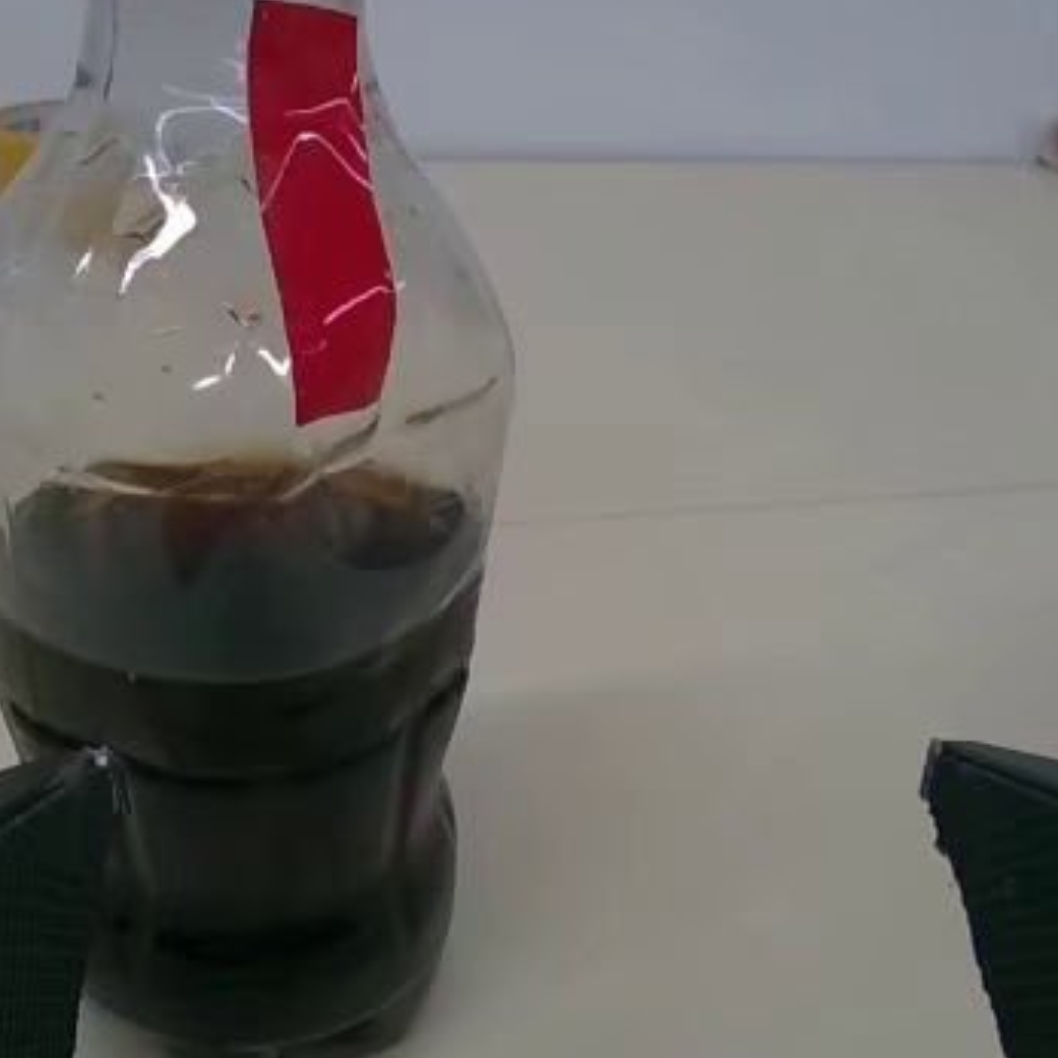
point-to-point distance the red label strip near (303,50)–the drink near (230,623) (inches): 2.3
length estimate for the red label strip (inches): 1.6
